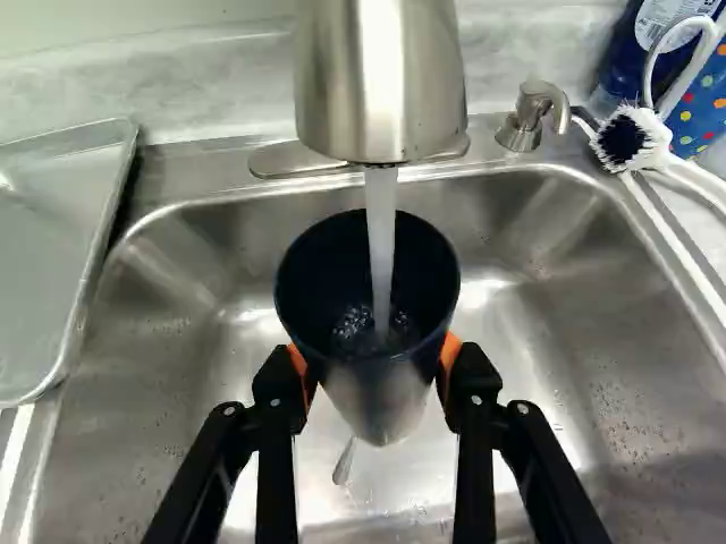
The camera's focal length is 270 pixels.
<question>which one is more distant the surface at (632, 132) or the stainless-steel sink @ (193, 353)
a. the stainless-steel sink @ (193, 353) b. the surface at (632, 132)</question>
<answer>a.</answer>
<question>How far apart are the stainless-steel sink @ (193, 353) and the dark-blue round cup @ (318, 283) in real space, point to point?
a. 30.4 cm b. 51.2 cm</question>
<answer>a.</answer>
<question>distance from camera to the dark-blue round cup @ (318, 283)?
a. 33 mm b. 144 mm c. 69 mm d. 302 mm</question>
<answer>b.</answer>
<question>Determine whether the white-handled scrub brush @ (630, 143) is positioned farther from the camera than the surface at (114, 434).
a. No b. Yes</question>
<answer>b.</answer>
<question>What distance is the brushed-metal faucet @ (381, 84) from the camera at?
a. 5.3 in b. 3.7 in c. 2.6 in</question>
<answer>c.</answer>
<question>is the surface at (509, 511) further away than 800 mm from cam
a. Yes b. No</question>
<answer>b.</answer>
